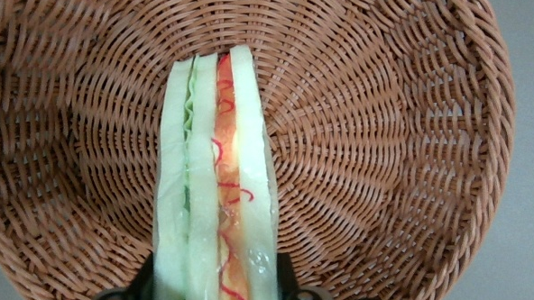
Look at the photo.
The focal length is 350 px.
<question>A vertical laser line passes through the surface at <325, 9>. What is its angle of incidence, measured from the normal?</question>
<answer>roughly 6°</answer>
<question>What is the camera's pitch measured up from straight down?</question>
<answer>roughly 14°</answer>
